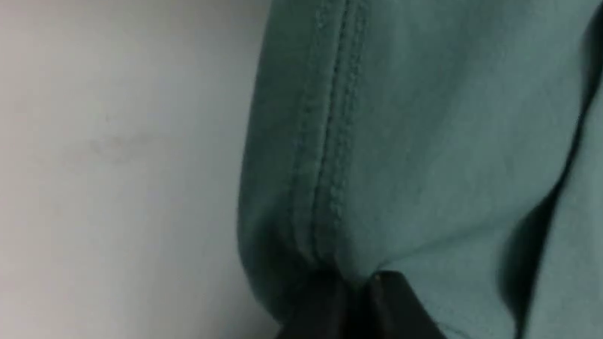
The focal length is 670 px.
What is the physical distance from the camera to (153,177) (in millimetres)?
180

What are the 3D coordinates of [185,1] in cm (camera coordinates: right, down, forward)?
(-3.0, -4.3, 17.6)

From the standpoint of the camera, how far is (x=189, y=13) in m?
0.177

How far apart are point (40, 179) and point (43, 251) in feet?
0.059

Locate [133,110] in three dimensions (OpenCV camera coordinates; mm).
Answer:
(-43, -15, 177)

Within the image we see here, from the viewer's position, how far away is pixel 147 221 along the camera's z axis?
0.594 feet

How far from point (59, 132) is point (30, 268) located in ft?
0.115

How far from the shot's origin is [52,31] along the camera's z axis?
0.169 m

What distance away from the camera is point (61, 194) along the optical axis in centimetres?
17.5

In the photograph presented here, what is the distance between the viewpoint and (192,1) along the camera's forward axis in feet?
0.579

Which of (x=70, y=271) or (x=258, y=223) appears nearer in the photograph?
(x=258, y=223)

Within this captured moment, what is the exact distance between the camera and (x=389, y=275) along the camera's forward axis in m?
0.113

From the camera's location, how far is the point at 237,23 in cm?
18.0

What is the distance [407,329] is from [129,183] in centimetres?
10.6

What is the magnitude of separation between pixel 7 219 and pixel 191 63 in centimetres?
6.0

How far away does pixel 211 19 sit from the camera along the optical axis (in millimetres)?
178

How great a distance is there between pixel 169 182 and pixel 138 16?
0.043m

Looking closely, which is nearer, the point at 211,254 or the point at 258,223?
the point at 258,223

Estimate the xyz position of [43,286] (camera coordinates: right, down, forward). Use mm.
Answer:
(-65, 30, 177)
